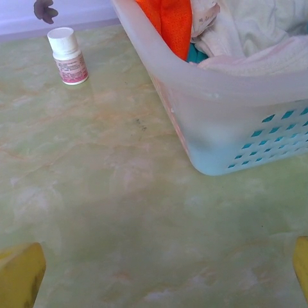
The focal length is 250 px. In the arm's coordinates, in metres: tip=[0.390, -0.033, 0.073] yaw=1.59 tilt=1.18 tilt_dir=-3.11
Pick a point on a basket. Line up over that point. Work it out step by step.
Basket: at (264, 128)
Where the gripper would land: (170, 294)
Error right in the picture ≈ 0.051 m
Error up in the picture ≈ 0.061 m
Picture right, in the arm's axes = (cos(yaw), sin(yaw)) = (cos(1.59), sin(1.59)) = (-0.019, 1.000)
Picture up, in the arm's axes = (-sin(yaw), cos(yaw)) = (-1.000, -0.019)
Move = error right × picture right + error up × picture up = 0.051 × (-0.019, 1.000) + 0.061 × (-1.000, -0.019) = (-0.062, 0.050) m
Target = tip + move = (0.390, -0.033) + (-0.062, 0.050) = (0.328, 0.017) m
Length of the move = √((-0.062)² + 0.050²) = 0.080 m
Already lined up (within 0.02 m)? 0.080 ≥ 0.02, so no
